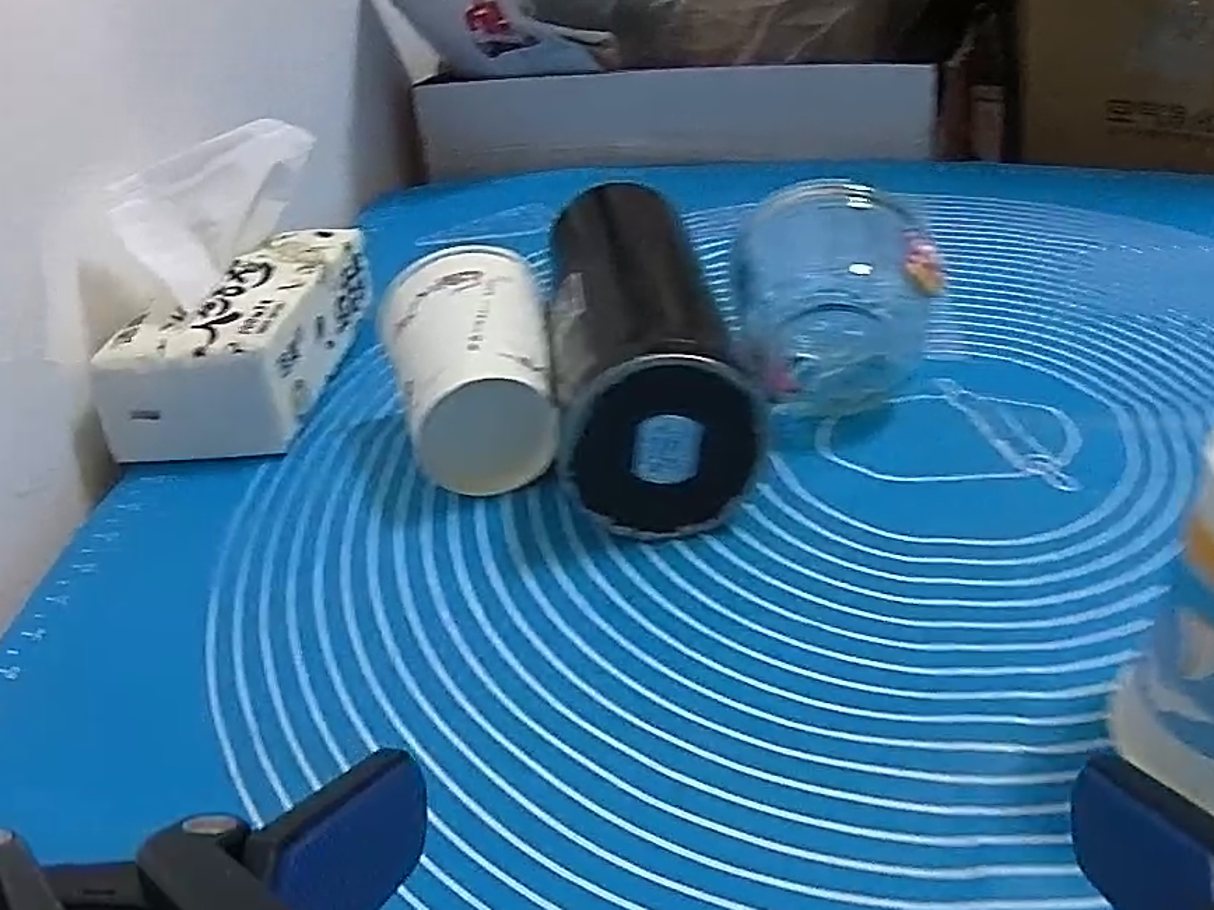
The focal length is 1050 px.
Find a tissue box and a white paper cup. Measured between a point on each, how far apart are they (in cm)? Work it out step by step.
Tissue box: at (210, 382), depth ≈ 37.2 cm
White paper cup: at (459, 319), depth ≈ 35.5 cm
Offset in the image plane ≈ 11.3 cm
Depth offset = 37.2 - 35.5 = 1.7 cm
Straight-line distance = sqrt(offset in the image plane^2 + depth offset^2) = sqrt(11.3^2 + 1.7^2) = 11.4 cm
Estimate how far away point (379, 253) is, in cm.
57.6
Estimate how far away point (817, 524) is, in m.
0.346
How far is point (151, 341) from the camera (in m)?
0.371
